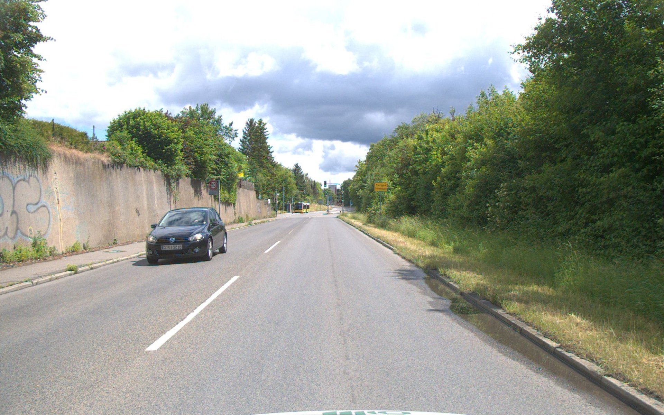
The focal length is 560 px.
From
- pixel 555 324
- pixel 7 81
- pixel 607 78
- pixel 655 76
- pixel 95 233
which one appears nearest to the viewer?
pixel 555 324

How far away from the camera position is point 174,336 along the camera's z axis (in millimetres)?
6460

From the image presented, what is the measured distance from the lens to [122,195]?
2356 cm

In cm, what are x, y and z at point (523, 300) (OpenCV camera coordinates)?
(277, 136, 830)

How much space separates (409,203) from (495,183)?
54.4 ft

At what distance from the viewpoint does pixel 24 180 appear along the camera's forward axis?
52.0 feet

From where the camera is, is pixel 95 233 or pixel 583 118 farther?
pixel 95 233

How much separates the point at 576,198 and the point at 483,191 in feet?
27.8

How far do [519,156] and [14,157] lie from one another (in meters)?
16.7

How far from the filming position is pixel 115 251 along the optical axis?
777 inches

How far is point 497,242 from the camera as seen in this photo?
17.9 metres

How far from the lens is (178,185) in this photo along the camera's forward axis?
33.0 meters

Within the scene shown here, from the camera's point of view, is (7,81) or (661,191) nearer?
(661,191)

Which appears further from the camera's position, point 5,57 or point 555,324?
point 5,57

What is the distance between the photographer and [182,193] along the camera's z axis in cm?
3184

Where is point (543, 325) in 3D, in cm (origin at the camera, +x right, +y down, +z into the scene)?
(251, 142, 682)

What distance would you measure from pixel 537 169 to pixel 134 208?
55.8 feet

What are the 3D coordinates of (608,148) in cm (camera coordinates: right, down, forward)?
(588, -115, 1212)

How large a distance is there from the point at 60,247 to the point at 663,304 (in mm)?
16640

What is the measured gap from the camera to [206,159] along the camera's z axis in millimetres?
36817

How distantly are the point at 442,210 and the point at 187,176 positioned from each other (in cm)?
1635

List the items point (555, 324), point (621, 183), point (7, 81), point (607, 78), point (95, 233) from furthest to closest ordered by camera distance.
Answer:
point (95, 233) > point (7, 81) > point (607, 78) > point (621, 183) > point (555, 324)

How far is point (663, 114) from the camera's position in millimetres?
10012
